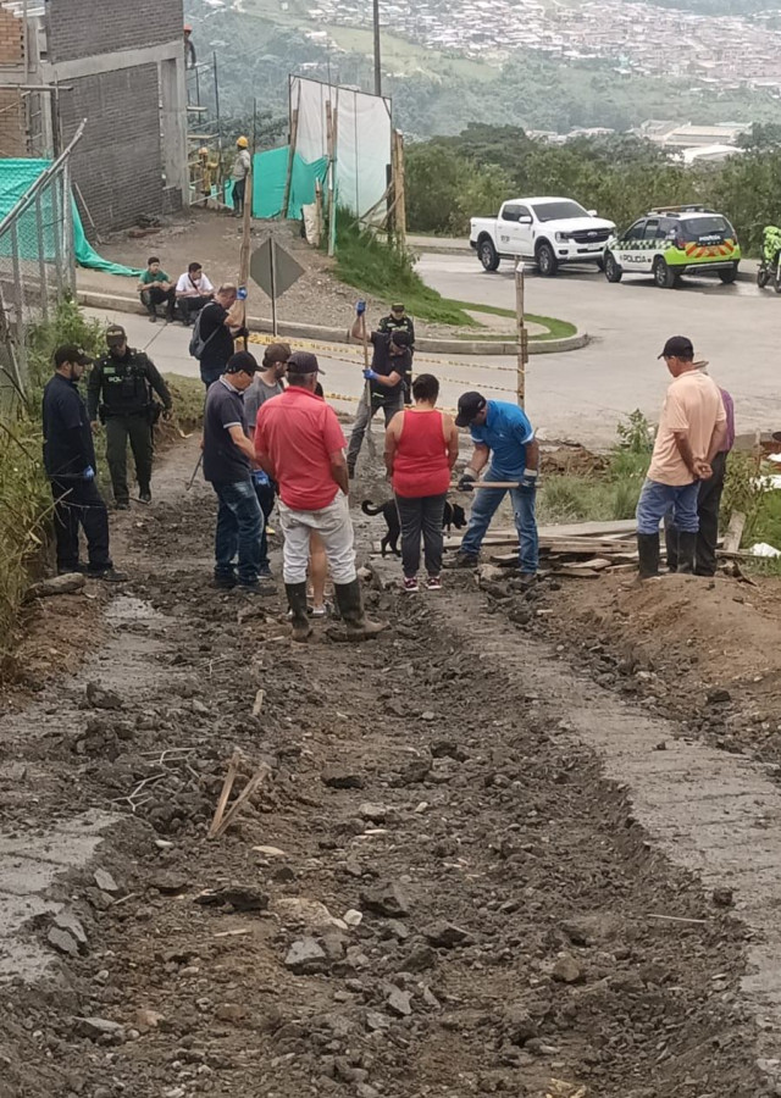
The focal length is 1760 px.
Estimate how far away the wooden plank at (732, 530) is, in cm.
1477.0
